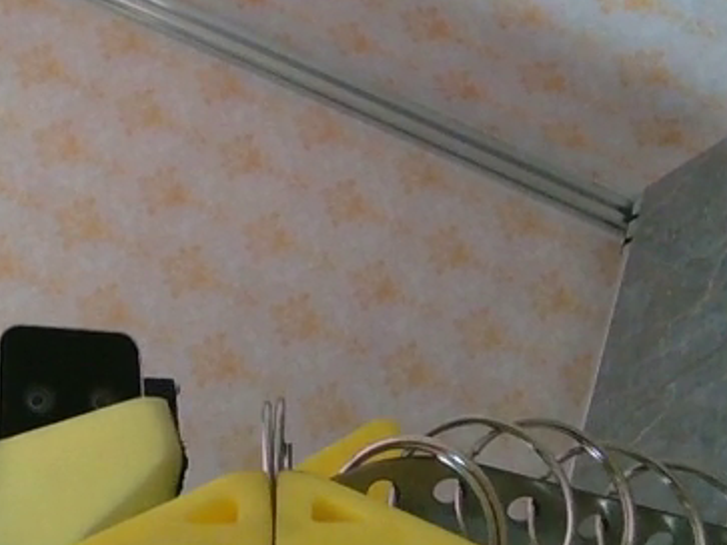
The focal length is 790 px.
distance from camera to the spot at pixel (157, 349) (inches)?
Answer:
30.3 inches.
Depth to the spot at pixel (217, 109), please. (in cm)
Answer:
84.6 centimeters.
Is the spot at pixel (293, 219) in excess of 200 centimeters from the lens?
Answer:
No.
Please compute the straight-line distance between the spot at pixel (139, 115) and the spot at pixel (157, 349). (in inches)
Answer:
10.1 inches.
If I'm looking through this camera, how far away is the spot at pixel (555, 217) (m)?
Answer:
0.912 meters.
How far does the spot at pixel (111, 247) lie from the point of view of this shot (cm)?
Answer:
78.2 centimeters.
